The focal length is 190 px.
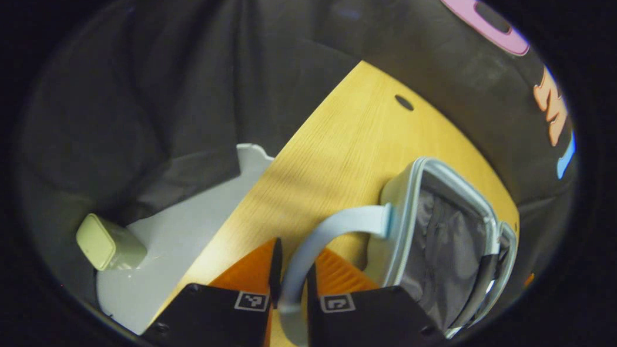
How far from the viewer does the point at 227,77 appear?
45.1cm

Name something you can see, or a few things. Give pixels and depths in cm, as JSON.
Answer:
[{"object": "lid handle", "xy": [304, 249], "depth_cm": 11.5}]

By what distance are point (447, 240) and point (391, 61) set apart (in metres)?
0.466

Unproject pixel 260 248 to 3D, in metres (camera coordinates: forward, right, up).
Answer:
(0.119, -0.033, -0.060)

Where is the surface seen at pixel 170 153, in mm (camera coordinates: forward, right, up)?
(542, -494, 80)

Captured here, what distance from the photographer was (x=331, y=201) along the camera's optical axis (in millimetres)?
180

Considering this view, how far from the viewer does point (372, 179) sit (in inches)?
8.37

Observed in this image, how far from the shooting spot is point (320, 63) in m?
0.451

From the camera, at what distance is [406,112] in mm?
341

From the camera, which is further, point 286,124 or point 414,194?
point 286,124

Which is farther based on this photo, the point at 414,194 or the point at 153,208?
the point at 153,208

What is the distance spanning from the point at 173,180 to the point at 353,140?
735 millimetres

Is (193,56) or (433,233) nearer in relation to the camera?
(433,233)

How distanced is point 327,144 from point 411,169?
104mm

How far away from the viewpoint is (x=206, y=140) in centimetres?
60.5

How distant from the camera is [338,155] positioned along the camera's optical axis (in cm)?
21.4

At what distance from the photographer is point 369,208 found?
0.137 meters

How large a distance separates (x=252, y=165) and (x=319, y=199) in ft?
2.605
